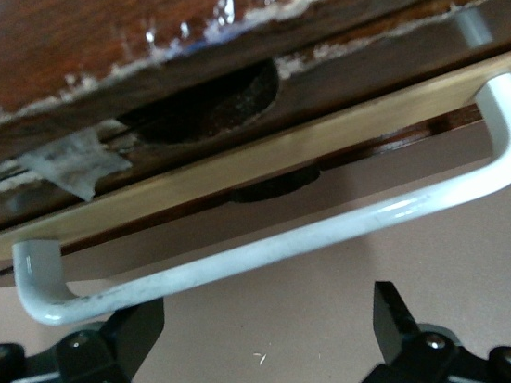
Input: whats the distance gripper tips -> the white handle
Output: 8.6 cm
